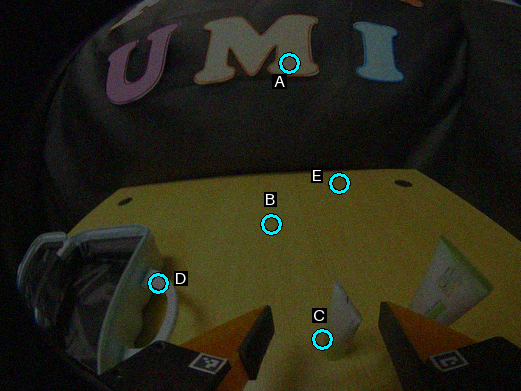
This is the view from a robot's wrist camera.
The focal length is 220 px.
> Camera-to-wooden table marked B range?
approx. 39.8cm
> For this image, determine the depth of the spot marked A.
approx. 50.7cm
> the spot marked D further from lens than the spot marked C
yes
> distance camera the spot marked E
approx. 54.8cm
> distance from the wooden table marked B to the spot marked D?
approx. 23.5cm
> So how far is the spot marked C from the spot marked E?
approx. 45.6cm
